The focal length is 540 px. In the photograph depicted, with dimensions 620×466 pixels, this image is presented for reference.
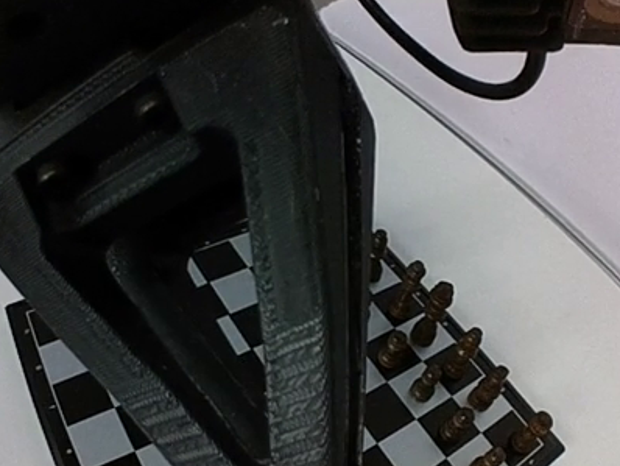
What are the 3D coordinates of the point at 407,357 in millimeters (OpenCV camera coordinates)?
(66, 83, 349)

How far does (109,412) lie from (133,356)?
24.5 cm

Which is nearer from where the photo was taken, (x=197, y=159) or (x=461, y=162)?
(x=197, y=159)

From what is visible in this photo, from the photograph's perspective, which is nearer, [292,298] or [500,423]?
[292,298]

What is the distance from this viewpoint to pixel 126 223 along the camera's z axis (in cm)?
8.7

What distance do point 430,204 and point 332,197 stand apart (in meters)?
0.434

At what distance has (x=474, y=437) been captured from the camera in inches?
12.27

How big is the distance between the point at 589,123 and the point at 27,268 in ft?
1.764

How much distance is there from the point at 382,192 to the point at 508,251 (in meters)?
0.129

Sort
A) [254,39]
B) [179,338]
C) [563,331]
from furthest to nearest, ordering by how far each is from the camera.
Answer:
[563,331] → [179,338] → [254,39]

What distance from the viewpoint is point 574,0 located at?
8.3cm

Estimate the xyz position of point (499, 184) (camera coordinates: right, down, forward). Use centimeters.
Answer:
(19.8, -5.2, 53.7)

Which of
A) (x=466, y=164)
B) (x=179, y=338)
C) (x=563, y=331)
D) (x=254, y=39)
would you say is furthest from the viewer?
(x=466, y=164)

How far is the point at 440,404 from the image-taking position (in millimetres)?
326

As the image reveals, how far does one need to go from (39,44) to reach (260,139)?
0.037 metres

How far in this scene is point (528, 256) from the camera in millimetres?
463

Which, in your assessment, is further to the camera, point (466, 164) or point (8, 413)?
point (466, 164)

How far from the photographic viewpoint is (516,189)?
0.534 meters

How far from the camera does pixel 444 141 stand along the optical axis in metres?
0.582

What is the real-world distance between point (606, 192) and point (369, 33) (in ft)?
1.316

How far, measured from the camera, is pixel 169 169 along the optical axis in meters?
0.080

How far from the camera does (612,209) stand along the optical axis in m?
0.490

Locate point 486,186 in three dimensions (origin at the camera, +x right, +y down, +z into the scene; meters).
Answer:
(0.182, -0.049, 0.532)
